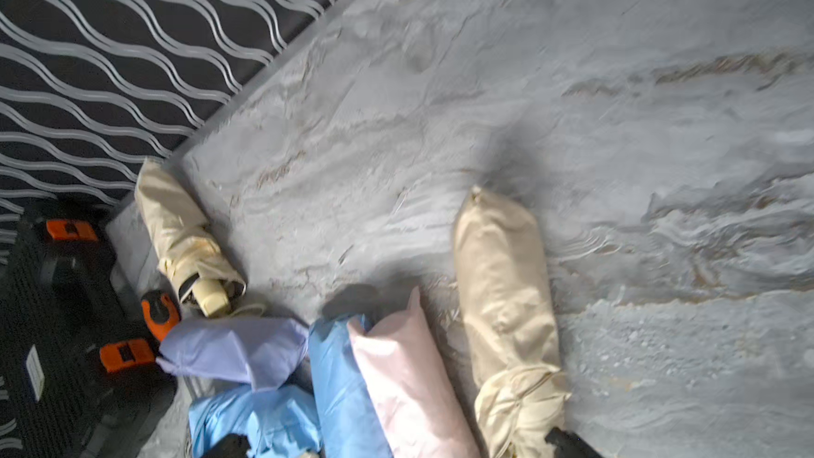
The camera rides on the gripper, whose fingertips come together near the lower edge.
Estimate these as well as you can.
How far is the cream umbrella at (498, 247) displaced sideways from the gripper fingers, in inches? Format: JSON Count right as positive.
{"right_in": 2.3}
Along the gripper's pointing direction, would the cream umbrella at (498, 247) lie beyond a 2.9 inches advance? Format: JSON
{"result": true}
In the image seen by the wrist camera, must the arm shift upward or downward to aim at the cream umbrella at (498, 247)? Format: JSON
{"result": "up"}
